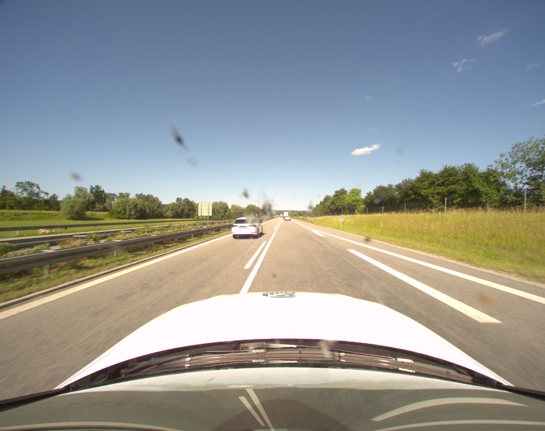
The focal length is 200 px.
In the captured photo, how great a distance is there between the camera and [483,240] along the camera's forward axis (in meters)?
9.66

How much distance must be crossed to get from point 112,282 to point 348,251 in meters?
7.80

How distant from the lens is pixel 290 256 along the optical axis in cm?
770

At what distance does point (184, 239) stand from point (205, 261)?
6.15 m

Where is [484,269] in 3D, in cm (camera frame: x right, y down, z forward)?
(565, 148, 554)

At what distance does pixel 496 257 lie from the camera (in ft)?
25.0

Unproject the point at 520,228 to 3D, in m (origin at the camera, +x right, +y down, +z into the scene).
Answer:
(10.99, 0.64, 9.19)

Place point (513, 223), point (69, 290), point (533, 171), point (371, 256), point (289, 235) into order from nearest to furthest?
point (69, 290)
point (371, 256)
point (513, 223)
point (289, 235)
point (533, 171)

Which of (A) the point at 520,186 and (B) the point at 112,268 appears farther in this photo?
(A) the point at 520,186

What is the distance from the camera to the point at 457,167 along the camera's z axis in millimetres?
41616

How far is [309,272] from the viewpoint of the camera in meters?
5.41

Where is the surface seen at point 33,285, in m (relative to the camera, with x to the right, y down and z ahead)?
(-5.14, 1.50, 4.31)

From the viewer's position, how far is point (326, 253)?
8.11 metres

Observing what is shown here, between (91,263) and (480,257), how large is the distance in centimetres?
1269

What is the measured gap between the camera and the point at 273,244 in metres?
10.8

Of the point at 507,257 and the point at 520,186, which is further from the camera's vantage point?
the point at 520,186

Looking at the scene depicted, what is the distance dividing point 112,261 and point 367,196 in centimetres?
7674

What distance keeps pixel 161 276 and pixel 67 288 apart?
1825 mm

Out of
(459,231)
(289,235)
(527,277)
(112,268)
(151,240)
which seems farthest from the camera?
(289,235)

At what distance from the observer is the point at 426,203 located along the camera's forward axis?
45.9 metres

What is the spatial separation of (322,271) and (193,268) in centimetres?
375

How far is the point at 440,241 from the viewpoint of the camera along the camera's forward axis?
456 inches
